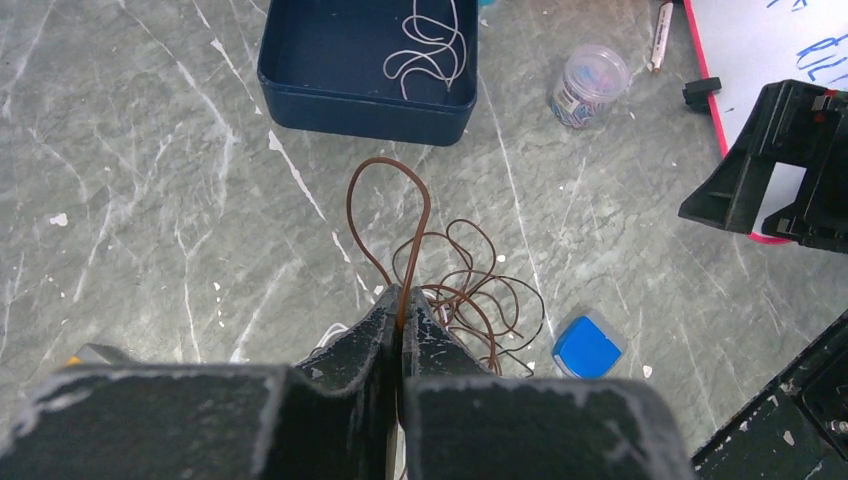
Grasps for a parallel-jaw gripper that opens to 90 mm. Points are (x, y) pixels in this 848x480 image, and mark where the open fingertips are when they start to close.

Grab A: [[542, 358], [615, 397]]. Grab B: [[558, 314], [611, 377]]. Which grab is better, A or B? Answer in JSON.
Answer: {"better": "B", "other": "slips"}

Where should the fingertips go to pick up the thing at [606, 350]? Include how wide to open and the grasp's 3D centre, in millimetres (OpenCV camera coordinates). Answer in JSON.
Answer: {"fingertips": [[556, 318], [612, 374]], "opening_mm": 66, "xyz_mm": [137, 88, 366]}

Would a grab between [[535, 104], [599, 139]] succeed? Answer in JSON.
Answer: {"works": false, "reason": "slips"}

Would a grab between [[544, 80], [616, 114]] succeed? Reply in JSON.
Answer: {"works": true}

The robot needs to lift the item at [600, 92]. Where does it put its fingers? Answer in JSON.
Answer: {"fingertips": [[551, 67], [616, 114]]}

